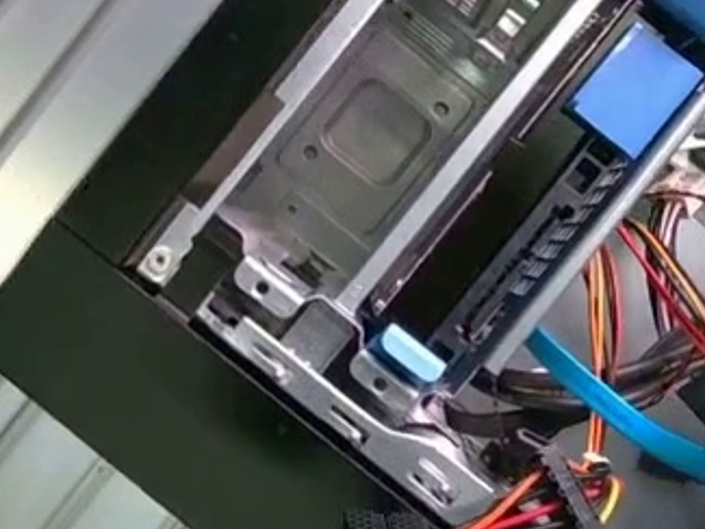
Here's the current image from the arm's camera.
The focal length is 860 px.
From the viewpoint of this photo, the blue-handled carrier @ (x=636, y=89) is 8 inches away.
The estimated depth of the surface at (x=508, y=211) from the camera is 8 inches.
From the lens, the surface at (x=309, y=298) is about 8 inches away.
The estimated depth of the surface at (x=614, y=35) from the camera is 8 inches.
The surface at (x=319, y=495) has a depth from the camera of 8 inches.
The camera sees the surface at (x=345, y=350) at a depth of 8 inches.
